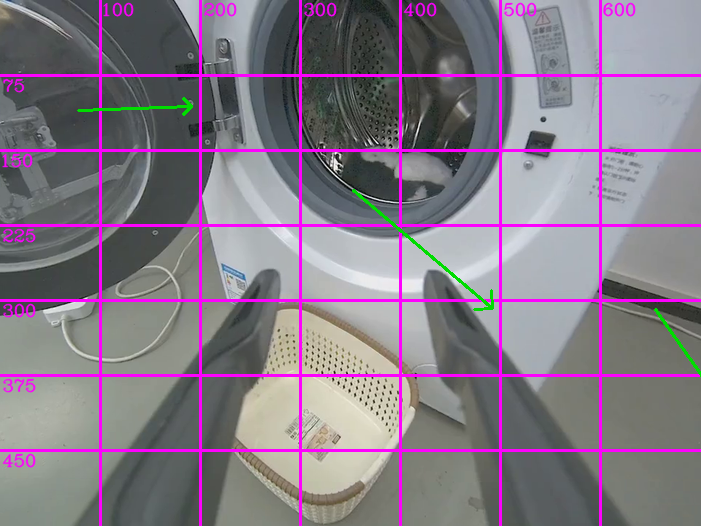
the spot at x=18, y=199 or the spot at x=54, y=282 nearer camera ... the spot at x=18, y=199
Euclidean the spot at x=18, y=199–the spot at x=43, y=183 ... 3 cm
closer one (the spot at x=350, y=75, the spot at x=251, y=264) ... the spot at x=251, y=264
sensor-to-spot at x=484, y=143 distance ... 37 cm
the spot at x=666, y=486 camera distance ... 54 cm
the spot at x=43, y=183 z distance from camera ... 36 cm
